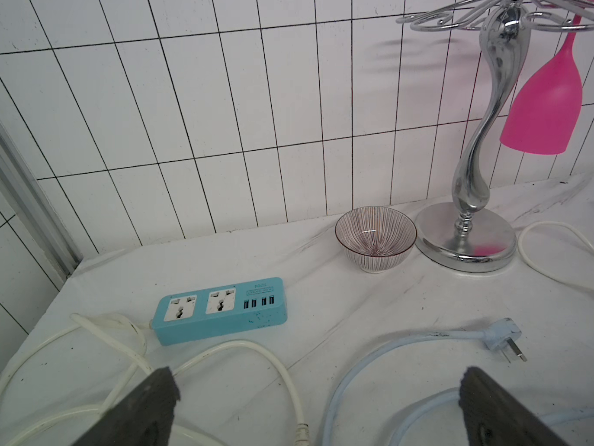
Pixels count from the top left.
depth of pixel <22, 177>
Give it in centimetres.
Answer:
Approx. 44.0 centimetres
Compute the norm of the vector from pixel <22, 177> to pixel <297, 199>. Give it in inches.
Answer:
Approx. 16.2 inches
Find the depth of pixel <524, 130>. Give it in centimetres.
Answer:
Approx. 37.4 centimetres
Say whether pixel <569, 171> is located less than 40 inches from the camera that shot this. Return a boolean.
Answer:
True
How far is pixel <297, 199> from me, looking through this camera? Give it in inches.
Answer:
Approx. 20.8 inches
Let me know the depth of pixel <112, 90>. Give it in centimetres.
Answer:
Approx. 40.6 centimetres
